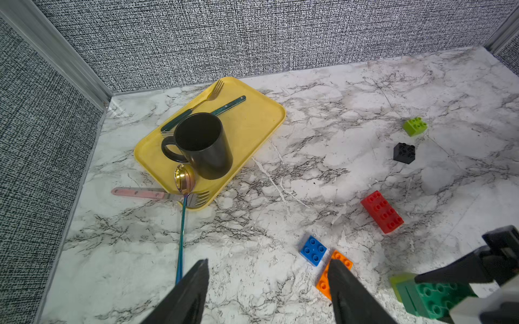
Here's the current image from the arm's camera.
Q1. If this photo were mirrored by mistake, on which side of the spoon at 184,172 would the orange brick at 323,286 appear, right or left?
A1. left

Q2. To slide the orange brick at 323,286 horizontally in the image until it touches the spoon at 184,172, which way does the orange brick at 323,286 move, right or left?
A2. left

